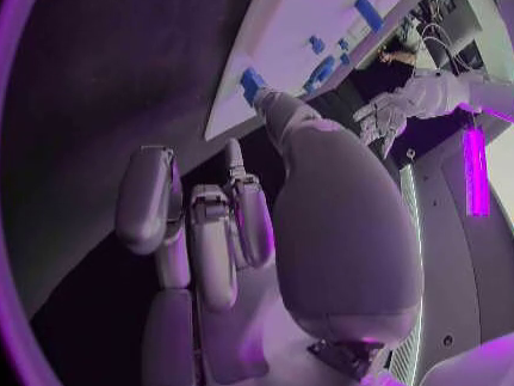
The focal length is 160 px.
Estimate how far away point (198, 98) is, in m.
0.131
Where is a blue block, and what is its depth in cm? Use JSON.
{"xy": [252, 80], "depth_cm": 13.2}
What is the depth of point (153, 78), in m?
0.078
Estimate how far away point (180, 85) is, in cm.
10.2
